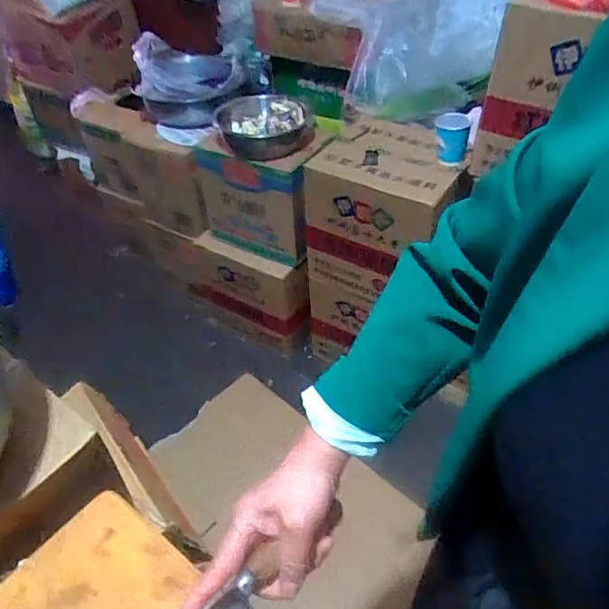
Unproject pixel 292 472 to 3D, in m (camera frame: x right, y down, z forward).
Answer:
(-0.010, 0.133, 0.418)

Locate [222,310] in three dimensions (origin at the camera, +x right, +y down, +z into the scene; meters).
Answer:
(-0.252, 0.018, 1.618)

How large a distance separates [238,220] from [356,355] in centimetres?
108.0

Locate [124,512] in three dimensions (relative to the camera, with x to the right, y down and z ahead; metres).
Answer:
(-0.167, 0.193, 0.488)

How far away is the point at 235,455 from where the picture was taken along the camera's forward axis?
4.471ft

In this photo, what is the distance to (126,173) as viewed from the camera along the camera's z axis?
5.951ft

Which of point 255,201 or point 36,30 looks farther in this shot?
point 36,30

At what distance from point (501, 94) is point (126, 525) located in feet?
2.861

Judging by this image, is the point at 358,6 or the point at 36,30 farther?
the point at 36,30

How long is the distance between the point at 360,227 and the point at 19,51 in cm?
153.4

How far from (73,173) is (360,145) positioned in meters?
1.559

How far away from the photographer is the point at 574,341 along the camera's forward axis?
0.708 feet

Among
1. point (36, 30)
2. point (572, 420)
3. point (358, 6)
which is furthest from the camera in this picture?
point (36, 30)

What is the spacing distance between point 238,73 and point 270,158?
17.20 inches

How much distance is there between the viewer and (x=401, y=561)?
124.6 cm

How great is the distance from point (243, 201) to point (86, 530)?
1.030m

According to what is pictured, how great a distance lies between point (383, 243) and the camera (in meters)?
1.176

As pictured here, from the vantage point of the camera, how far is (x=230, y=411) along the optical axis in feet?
4.625

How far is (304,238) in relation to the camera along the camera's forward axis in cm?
132.6

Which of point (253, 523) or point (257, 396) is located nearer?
point (253, 523)

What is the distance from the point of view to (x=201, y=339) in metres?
1.753

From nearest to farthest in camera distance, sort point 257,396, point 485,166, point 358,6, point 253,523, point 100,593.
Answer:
point 253,523 < point 100,593 < point 485,166 < point 358,6 < point 257,396

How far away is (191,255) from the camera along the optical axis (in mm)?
1605
